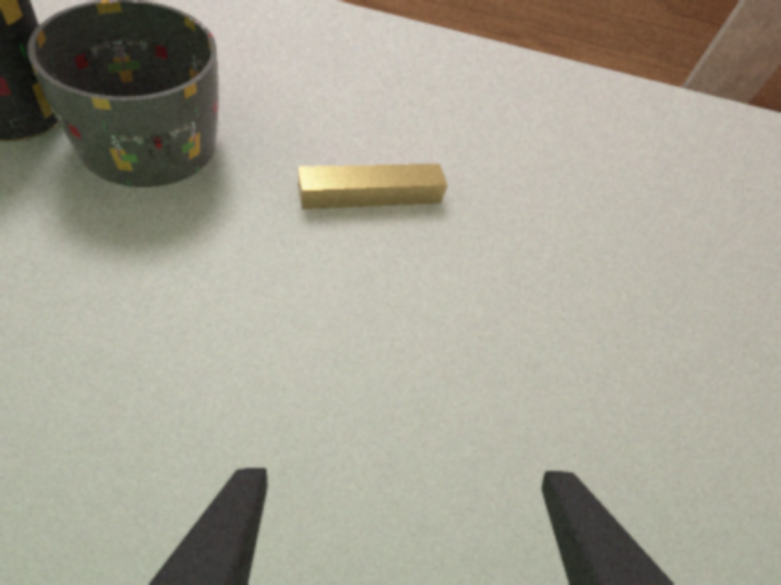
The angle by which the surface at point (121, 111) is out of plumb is 1 deg.
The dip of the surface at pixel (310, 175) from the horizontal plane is 0 deg.
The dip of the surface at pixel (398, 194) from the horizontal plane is 88 deg.
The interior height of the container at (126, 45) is 7.4 cm.
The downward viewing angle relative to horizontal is 53 deg.
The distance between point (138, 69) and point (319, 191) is 18.3 cm.
